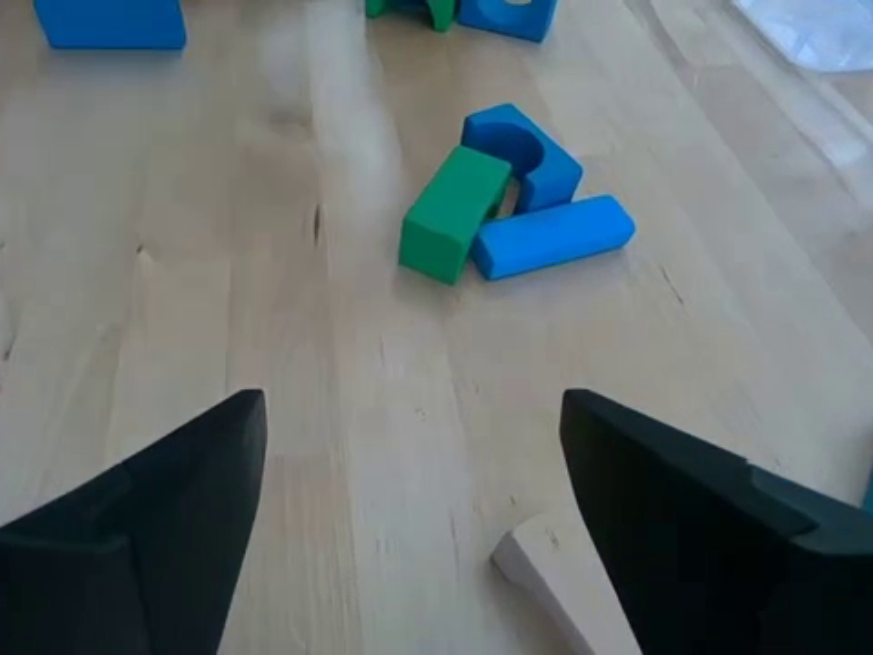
Give the depth of the blue bar @ (553, 237) relative to the camera. Answer in a sentence.
=> It's roughly 10.8 in from the lens.
How far must the fingertips go to be at the green bar @ (453, 215)? Answer in a sentence.
=> The green bar @ (453, 215) is 6.7 in away.
how far left-right is the blue bar @ (553, 237) relative to the hand
Tell me briefly.
=> 3.2 in to the right, approximately.
